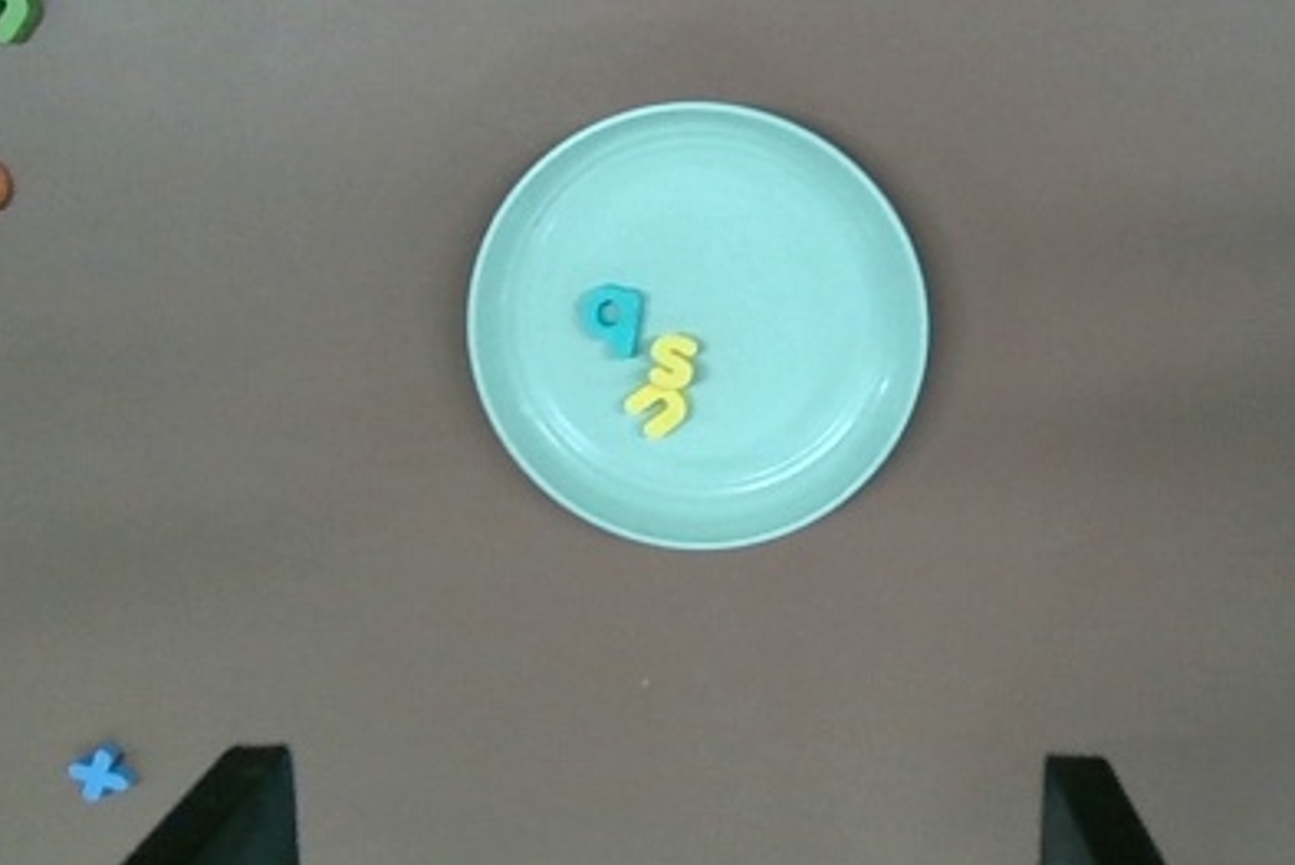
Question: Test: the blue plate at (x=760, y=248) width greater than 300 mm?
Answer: no

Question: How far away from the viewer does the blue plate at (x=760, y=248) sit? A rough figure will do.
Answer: 0.56 m

